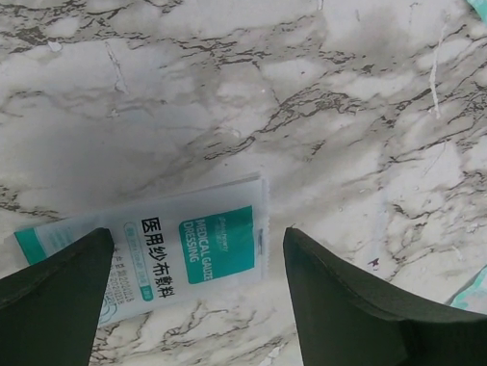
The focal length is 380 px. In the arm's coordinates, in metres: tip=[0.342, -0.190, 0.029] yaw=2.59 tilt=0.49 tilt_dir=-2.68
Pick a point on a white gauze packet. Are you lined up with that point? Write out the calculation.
White gauze packet: at (191, 246)
Spot straight below the gripper: (191, 220)
Error right in the picture ≈ -0.001 m
Error up in the picture ≈ -0.014 m
Picture right, in the arm's axes = (cos(yaw), sin(yaw)) = (cos(2.59), sin(2.59)) = (-0.852, 0.524)
Picture up, in the arm's axes = (-sin(yaw), cos(yaw)) = (-0.524, -0.852)
Move = error right × picture right + error up × picture up = -0.001 × (-0.852, 0.524) + (-0.014) × (-0.524, -0.852) = (0.008, 0.011) m
New position = tip + move = (0.342, -0.190) + (0.008, 0.011) = (0.350, -0.179) m
Length of the move = √(0.008² + 0.011²) = 0.014 m
Lined up (within 0.02 m)? 0.014 < 0.02, so yes
